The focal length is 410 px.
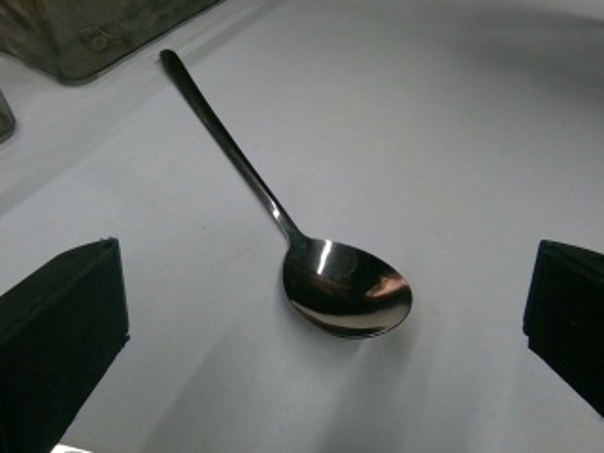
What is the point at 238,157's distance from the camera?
0.589 feet

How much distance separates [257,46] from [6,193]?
0.155 metres

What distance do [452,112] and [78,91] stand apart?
19.4cm

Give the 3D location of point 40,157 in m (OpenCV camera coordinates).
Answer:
(-0.108, -0.028, 0.165)

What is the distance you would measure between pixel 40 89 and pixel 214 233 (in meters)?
0.118

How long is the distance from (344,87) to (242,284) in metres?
0.135

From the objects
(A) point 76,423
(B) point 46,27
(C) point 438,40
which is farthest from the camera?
(C) point 438,40

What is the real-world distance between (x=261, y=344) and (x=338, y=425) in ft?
0.110

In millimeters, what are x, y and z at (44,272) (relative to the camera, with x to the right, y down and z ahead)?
(-43, 8, 66)

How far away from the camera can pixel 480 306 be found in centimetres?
15.4

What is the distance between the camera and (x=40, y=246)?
14.1 cm

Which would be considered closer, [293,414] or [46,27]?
[293,414]

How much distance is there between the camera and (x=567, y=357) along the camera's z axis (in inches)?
3.12

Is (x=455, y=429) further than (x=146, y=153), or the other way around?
(x=146, y=153)

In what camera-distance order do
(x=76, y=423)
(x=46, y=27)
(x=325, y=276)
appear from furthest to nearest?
(x=46, y=27), (x=325, y=276), (x=76, y=423)

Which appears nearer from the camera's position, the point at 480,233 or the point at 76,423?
the point at 76,423

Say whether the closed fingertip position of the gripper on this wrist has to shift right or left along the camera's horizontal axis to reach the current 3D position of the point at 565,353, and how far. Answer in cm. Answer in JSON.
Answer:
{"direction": "right", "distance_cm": 4.4}

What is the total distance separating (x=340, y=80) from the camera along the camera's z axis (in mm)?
232

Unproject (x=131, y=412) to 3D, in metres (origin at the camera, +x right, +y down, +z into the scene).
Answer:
(-0.049, 0.053, 0.114)

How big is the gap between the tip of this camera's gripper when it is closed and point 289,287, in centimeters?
2.9

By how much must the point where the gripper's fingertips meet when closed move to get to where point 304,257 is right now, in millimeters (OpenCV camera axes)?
(-5, 4, 33)

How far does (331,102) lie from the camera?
217mm

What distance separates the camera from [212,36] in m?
0.239

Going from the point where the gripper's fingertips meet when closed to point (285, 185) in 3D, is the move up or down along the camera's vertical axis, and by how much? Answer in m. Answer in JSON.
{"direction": "up", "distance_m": 0.025}

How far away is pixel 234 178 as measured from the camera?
174mm

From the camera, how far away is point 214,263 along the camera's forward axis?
5.82 inches

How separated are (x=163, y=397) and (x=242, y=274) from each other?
48 mm
